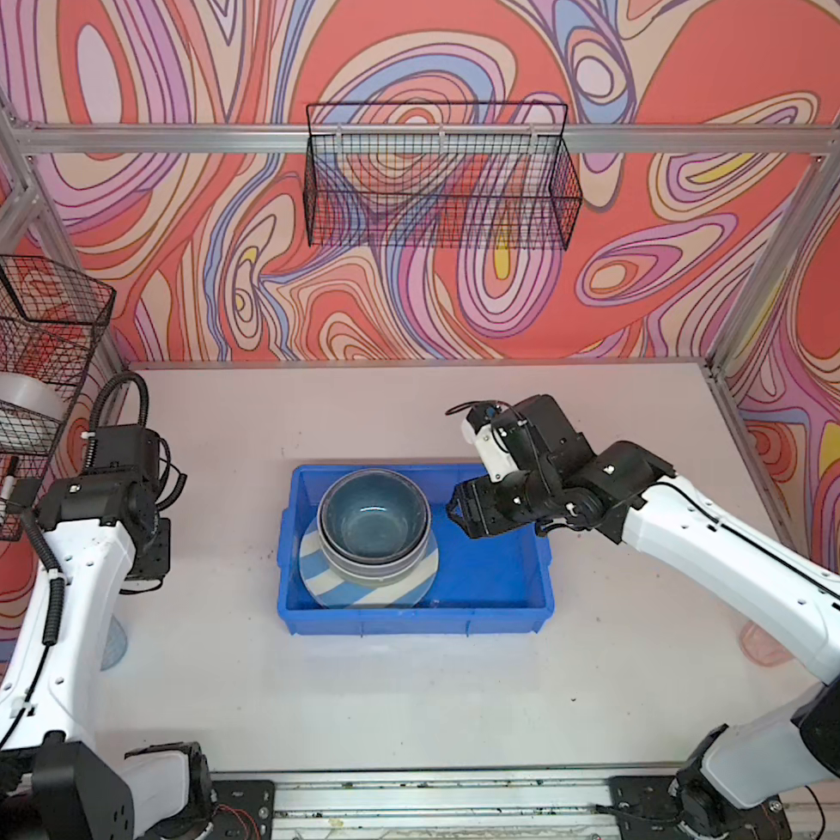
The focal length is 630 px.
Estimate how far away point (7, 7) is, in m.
0.805
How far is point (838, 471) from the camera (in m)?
0.949
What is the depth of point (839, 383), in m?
0.950
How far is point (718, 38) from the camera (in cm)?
85.1
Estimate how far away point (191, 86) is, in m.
0.893
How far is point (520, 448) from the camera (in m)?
0.630
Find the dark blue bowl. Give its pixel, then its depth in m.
(375, 527), 0.889 m
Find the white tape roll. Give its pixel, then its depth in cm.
(2, 410), 71.0 cm
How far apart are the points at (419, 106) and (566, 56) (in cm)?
21.4
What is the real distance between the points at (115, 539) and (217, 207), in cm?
69.1
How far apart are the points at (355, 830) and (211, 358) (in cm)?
86.9
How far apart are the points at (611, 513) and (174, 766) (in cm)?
48.8
